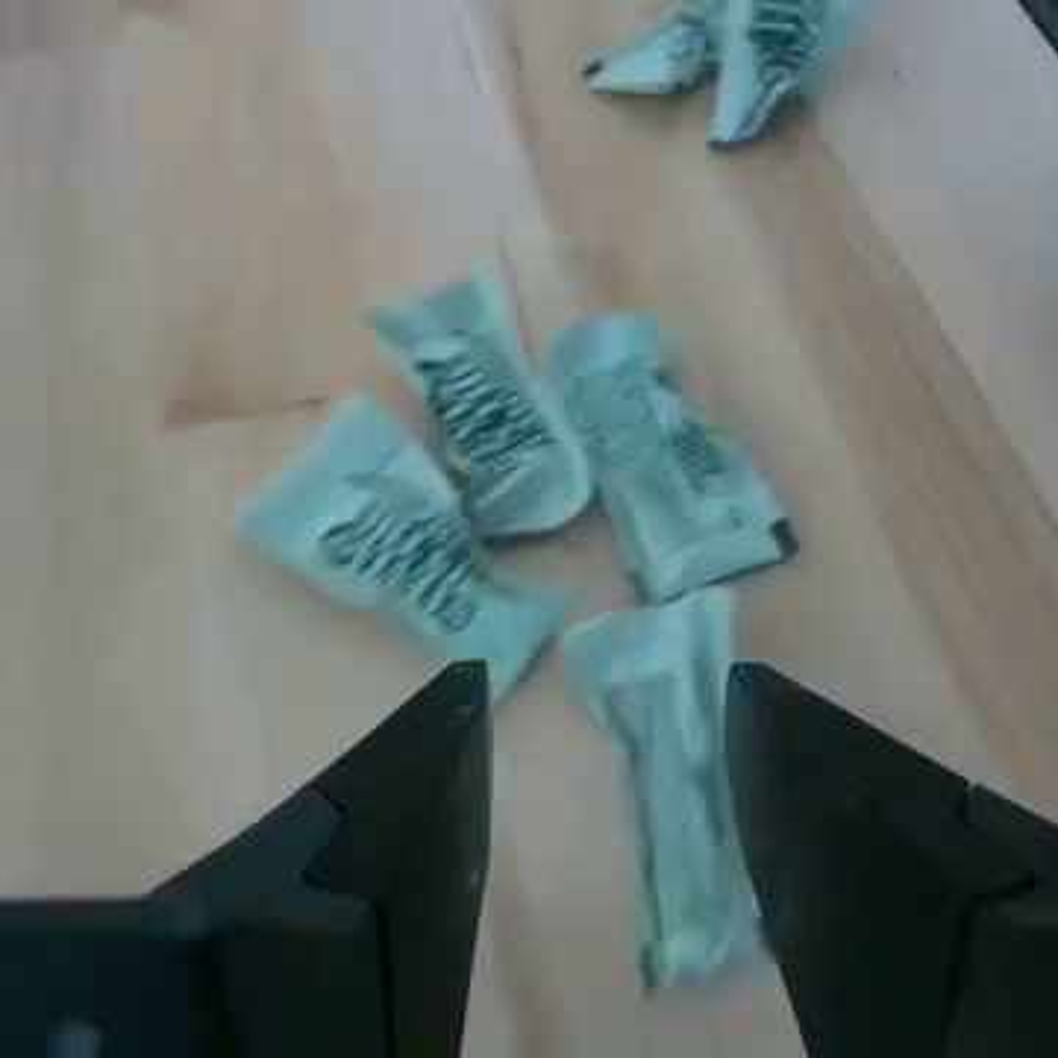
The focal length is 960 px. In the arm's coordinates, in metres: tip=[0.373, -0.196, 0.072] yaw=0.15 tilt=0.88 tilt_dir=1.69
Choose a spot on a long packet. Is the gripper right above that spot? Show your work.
Long packet: pixel (650, 656)
Spot straight below the gripper: (574, 824)
Offset right in the image ≈ 0.013 m
Offset up in the image ≈ 0.026 m
Image right, in the arm's axes = (cos(yaw), sin(yaw)) = (cos(0.15), sin(0.15)) = (0.989, 0.149)
Image up, in the arm's axes = (-sin(yaw), cos(yaw)) = (-0.149, 0.989)
Move = offset right × image right + offset up × image up = 0.013 × (0.989, 0.149) + 0.026 × (-0.149, 0.989) = (0.009, 0.028) m
Goal = tip + move = (0.373, -0.196) + (0.009, 0.028) = (0.382, -0.168) m
Length of the move = √(0.009² + 0.028²) = 0.029 m
Lined up (within 0.02 m)? 0.029 ≥ 0.02, so no
